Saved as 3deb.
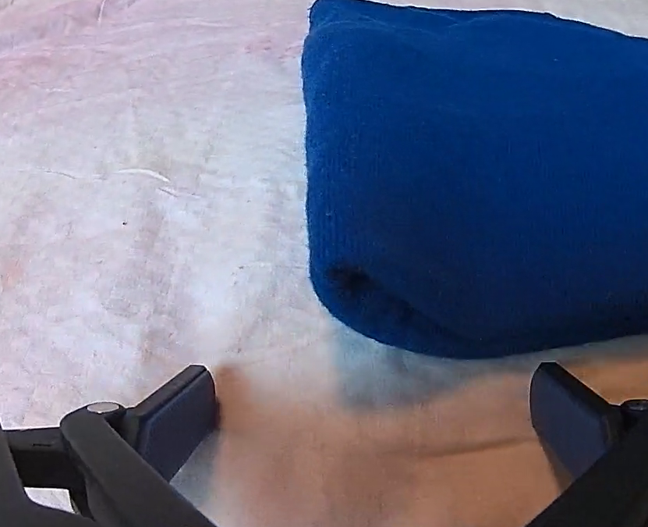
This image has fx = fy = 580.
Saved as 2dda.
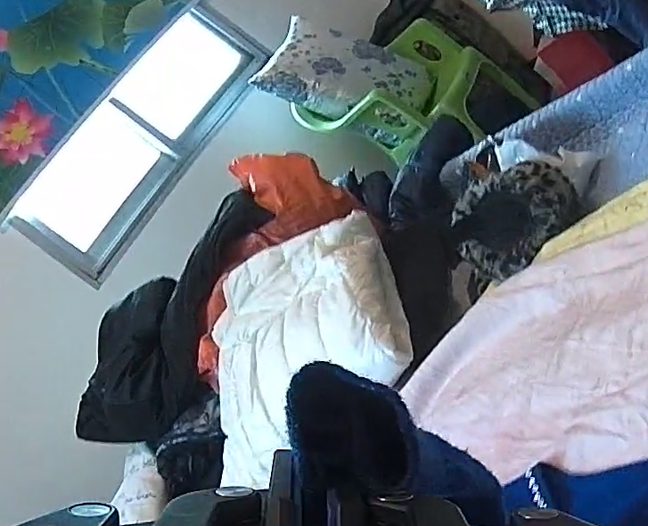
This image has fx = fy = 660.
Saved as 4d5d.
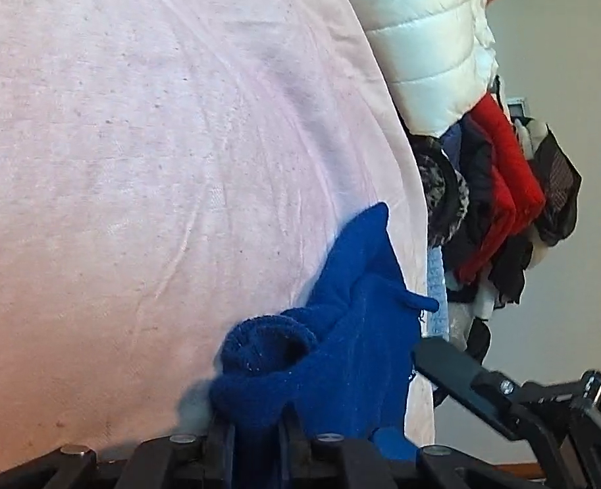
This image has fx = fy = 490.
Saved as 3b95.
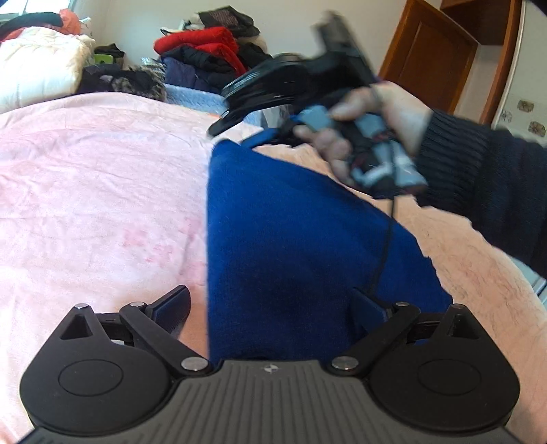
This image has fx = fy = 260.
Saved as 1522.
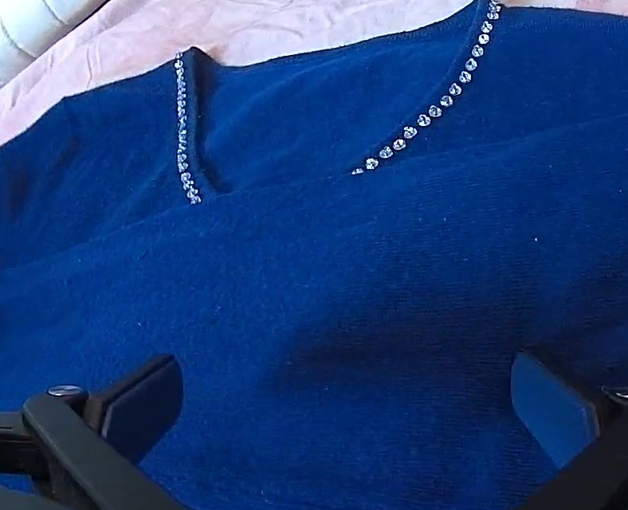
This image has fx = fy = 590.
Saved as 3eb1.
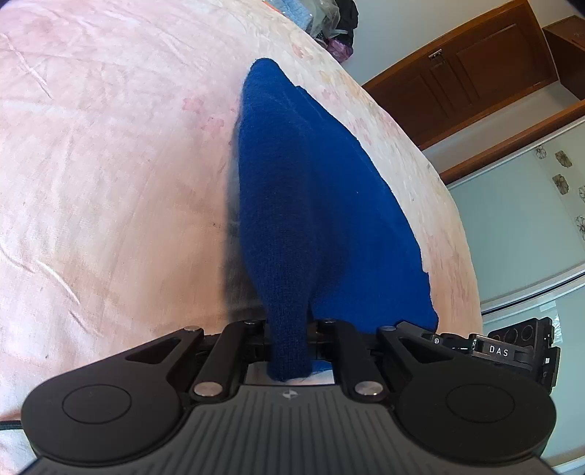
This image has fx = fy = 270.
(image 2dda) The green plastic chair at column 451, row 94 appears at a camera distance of 2.076 m.
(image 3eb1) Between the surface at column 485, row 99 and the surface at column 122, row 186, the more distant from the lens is the surface at column 485, row 99.
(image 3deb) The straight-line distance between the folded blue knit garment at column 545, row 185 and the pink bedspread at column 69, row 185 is 0.182 m.
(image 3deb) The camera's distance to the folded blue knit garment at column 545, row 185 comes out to 0.166 m.
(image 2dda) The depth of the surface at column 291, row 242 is 0.846 m.
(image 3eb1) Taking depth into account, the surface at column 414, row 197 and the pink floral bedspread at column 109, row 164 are 0.502 m apart.
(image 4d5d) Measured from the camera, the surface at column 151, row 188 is 0.118 m away.
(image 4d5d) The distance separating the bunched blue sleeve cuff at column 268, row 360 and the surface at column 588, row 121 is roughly 2.485 m.
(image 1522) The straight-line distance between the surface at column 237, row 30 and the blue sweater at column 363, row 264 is 0.222 m.
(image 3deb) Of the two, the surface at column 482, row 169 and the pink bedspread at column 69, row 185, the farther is the pink bedspread at column 69, row 185.
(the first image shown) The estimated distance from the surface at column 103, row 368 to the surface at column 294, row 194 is 0.098 m.
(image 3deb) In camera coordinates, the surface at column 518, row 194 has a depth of 0.164 m.
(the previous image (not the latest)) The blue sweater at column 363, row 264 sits 0.176 m from the camera.
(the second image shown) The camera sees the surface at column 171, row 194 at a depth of 2.215 m.
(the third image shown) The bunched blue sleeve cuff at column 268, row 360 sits 0.157 m from the camera.
